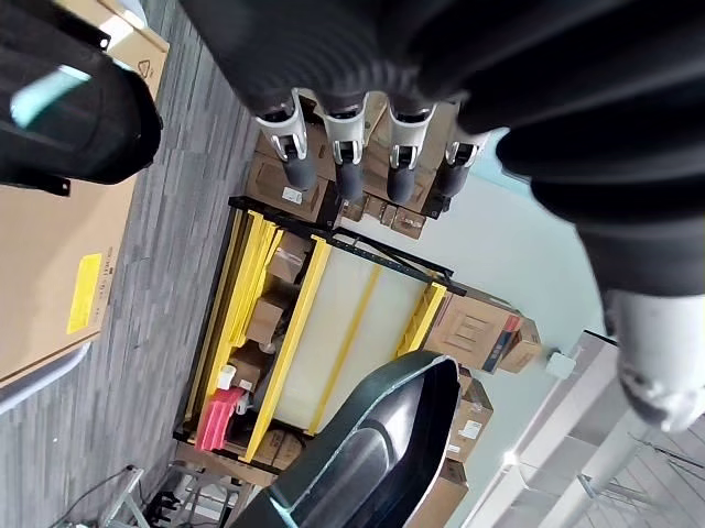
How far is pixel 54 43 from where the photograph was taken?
0.803 feet

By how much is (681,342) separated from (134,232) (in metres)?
1.507

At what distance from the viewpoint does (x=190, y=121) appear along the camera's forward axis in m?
1.330

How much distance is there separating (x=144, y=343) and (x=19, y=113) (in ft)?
5.365

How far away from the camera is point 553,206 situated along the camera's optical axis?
0.076 metres

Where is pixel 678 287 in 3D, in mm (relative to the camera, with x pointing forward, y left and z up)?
(68, -63, -1)

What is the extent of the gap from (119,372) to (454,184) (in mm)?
1784

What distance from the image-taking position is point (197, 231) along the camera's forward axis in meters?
1.705

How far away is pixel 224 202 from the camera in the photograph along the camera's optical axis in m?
1.844

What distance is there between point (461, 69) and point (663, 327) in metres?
0.077

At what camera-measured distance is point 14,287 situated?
0.316 m

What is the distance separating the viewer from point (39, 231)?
12.47 inches

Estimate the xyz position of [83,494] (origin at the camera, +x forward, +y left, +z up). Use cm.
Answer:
(158.0, 129.1, -98.0)

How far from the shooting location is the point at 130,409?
5.664 ft

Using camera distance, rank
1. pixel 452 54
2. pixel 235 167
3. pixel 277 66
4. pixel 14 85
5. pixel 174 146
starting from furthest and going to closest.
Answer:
pixel 235 167 → pixel 174 146 → pixel 14 85 → pixel 277 66 → pixel 452 54

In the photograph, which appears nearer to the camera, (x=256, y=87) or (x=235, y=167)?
(x=256, y=87)

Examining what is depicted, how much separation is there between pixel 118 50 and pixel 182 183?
1247mm

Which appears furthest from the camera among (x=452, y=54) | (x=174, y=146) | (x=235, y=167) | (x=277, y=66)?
(x=235, y=167)

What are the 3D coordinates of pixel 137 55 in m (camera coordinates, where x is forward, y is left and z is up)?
(0.343, 0.225, 0.230)

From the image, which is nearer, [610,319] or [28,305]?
[610,319]

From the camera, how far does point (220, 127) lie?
1.553 metres

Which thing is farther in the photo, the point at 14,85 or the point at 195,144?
the point at 195,144

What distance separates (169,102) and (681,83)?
147.0cm
